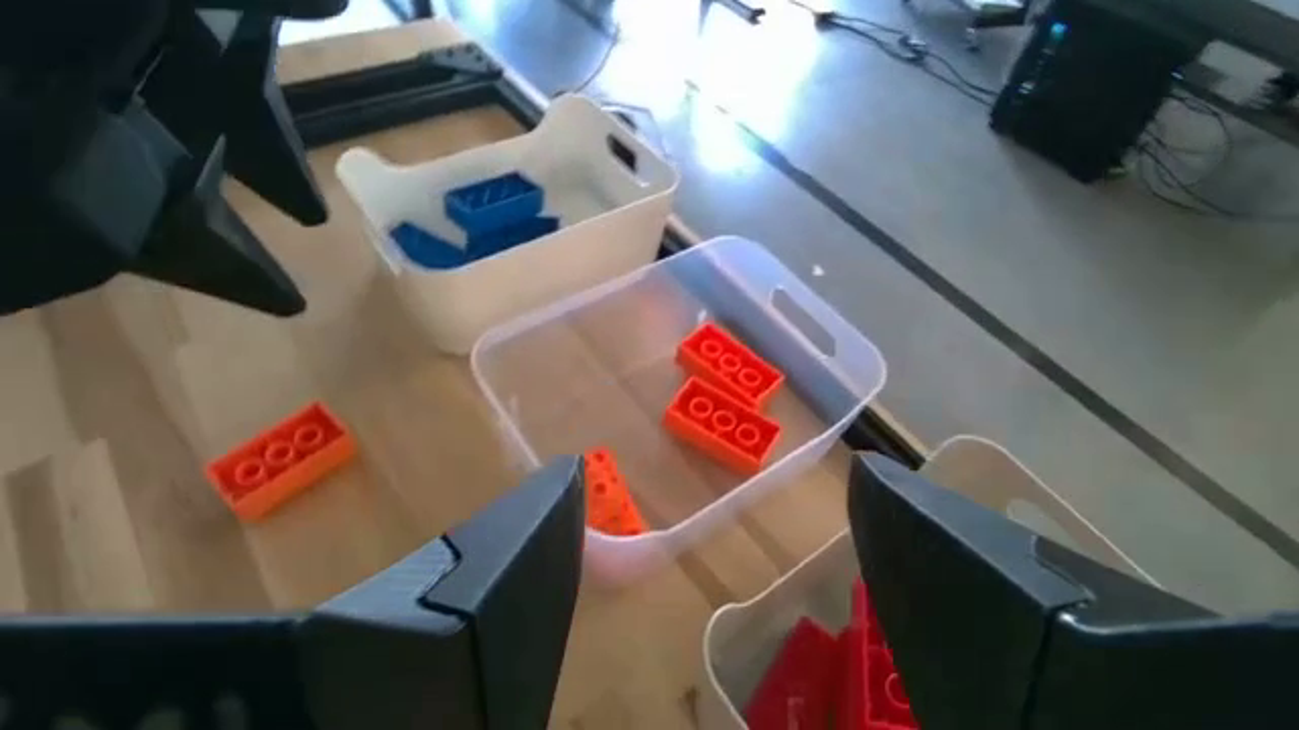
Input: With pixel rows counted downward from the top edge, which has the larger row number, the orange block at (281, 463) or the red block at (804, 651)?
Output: The red block
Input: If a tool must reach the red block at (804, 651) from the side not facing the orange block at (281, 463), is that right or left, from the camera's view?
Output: Right
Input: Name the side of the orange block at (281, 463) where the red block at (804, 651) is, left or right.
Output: Right
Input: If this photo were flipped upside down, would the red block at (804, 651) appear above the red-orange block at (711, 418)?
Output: Yes
